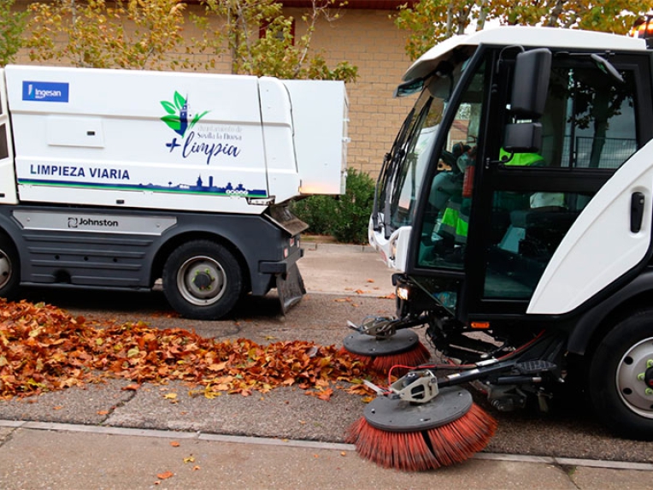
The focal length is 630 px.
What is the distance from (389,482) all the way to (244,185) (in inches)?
161

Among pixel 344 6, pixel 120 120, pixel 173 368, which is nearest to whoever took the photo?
pixel 173 368

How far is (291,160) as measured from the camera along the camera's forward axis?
6.91 m

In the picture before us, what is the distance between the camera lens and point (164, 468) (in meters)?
3.62

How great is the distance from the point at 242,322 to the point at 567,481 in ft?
14.0

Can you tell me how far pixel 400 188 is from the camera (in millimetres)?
4785

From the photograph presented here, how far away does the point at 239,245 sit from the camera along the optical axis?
6982 millimetres

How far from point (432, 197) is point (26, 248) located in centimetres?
498

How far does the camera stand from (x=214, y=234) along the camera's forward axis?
7054 millimetres

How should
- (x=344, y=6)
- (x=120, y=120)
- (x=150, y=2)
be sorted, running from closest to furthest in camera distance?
(x=120, y=120)
(x=150, y=2)
(x=344, y=6)

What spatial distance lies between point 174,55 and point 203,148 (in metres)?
8.39

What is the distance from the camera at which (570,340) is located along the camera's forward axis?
13.5 ft

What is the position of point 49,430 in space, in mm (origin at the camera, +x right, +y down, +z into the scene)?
(-1763, 1179, 4004)

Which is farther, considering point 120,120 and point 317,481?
point 120,120

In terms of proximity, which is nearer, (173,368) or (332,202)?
(173,368)

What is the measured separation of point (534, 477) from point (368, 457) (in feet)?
3.17

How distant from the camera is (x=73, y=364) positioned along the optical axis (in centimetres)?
513

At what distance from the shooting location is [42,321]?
5.98 meters

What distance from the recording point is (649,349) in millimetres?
4116

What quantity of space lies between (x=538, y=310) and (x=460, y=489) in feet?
4.19

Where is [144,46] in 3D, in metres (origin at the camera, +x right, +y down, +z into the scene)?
(-3.45, -3.75, 11.93)

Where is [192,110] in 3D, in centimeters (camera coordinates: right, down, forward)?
(-145, -145, 683)

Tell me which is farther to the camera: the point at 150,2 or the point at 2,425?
the point at 150,2
